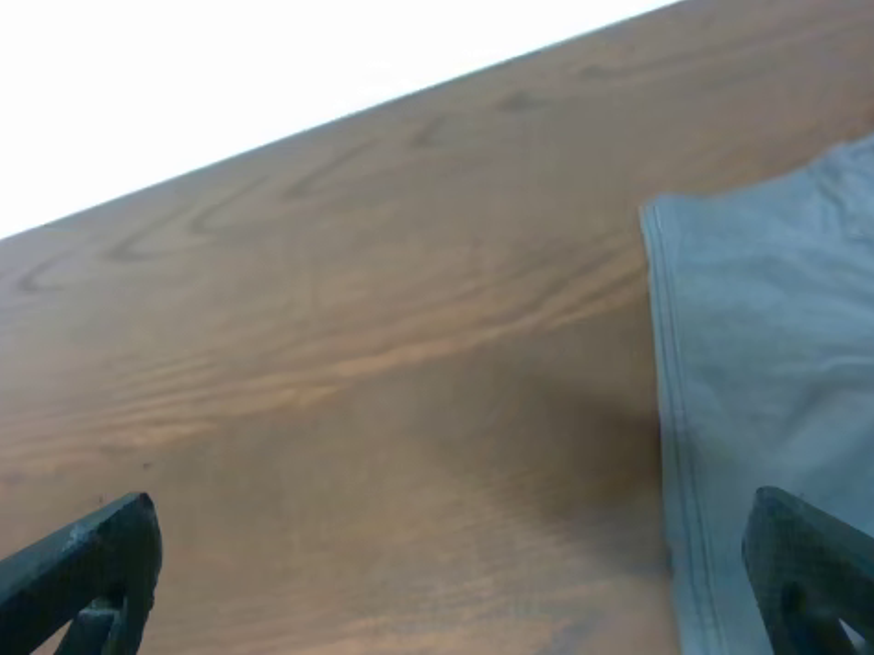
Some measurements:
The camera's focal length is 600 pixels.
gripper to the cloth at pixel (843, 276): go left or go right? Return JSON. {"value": "right"}
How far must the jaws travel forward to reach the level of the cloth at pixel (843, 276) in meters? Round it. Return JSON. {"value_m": 0.26}
